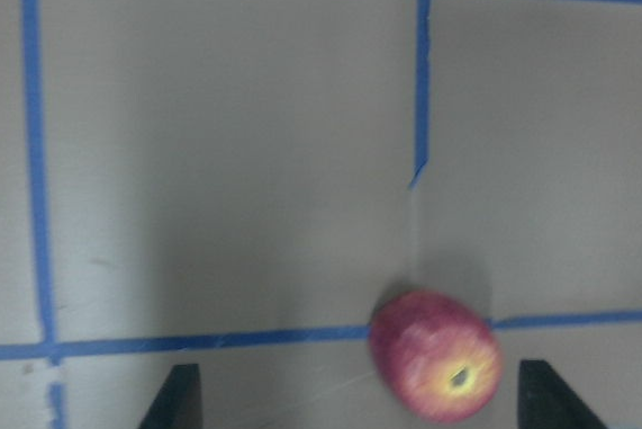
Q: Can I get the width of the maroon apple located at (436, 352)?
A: 0.070 m
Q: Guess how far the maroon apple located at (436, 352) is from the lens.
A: 0.303 m
